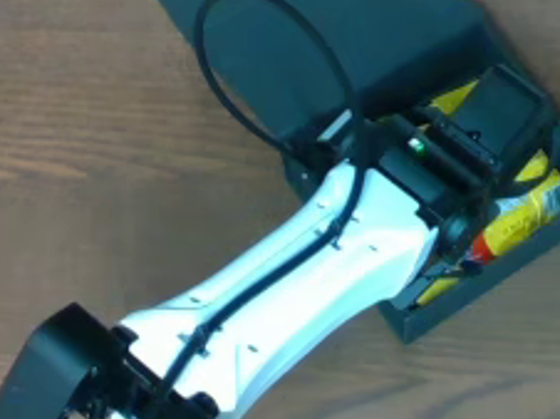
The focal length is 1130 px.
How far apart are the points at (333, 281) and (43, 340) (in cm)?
13.8
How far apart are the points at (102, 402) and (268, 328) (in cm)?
7.9
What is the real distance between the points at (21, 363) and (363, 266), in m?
0.166
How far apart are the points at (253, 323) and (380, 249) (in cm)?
8.6
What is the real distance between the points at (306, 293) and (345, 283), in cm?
2.4
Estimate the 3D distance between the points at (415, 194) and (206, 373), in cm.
16.4
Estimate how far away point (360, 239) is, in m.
0.555
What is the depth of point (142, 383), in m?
0.467
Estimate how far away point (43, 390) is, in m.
0.459
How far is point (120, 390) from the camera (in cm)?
48.2
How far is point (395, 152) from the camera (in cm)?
60.4
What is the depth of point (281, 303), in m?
0.513
